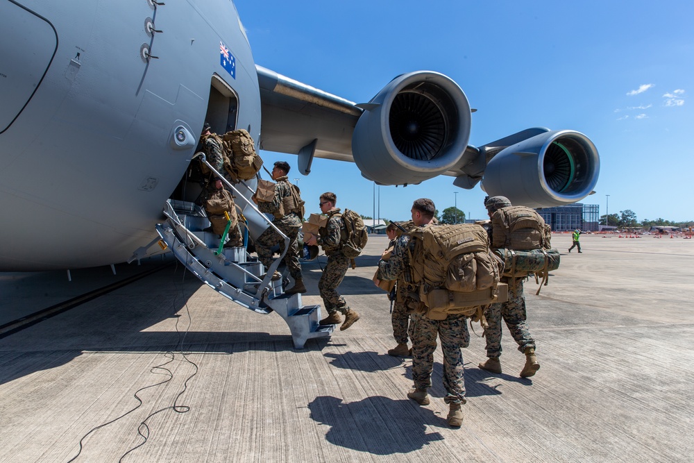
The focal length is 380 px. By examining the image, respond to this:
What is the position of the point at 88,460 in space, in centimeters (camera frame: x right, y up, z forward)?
(-142, -125, 209)

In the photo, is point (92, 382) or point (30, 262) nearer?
point (92, 382)

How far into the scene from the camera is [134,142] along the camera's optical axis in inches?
141

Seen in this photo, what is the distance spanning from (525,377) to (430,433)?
136 centimetres

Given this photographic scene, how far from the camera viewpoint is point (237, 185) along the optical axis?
5.73 metres

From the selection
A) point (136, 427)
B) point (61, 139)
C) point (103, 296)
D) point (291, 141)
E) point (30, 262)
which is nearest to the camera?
point (136, 427)

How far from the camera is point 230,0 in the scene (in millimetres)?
5559

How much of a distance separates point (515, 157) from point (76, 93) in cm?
871

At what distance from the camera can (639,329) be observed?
4.86 metres

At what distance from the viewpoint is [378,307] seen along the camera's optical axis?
6211 mm

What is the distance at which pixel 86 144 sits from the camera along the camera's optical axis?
322 centimetres

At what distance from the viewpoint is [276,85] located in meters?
7.77

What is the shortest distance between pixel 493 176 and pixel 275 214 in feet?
22.6

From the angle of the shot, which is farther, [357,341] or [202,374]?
[357,341]

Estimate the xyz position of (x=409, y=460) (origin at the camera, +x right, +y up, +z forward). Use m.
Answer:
(0.35, -1.30, 2.16)

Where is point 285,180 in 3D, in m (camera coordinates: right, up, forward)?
(-0.78, 0.65, 4.84)

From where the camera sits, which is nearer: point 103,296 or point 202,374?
point 202,374

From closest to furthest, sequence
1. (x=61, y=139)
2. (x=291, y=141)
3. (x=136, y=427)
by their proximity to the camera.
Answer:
(x=136, y=427) < (x=61, y=139) < (x=291, y=141)

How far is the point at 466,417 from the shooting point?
2680mm

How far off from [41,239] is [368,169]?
18.5ft

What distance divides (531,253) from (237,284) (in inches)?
120

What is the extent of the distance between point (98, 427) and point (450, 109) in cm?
776

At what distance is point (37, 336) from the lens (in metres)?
4.23
